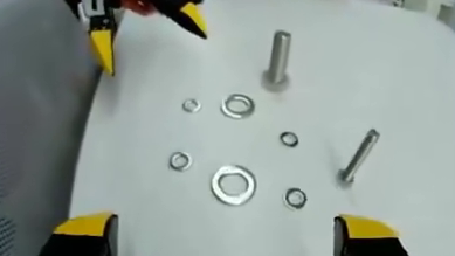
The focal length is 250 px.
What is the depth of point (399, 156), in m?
0.21
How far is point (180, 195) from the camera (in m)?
0.18
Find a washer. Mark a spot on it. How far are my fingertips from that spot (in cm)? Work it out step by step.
Where the fingertips would meet: at (222, 224), depth ~ 12.5 cm
Washer: at (239, 199), depth ~ 18.3 cm
Forward = object depth - fingertip depth = 18.3 - 12.5 = 5.8 cm
Right of the fingertips ~ 1.5 cm
Down from the fingertips ~ 0.7 cm
Total distance = sqrt(forward**2 + right**2 + down**2) = sqrt(5.8**2 + 1.5**2 + 0.7**2) = 6.0 cm
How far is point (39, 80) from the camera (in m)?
0.20
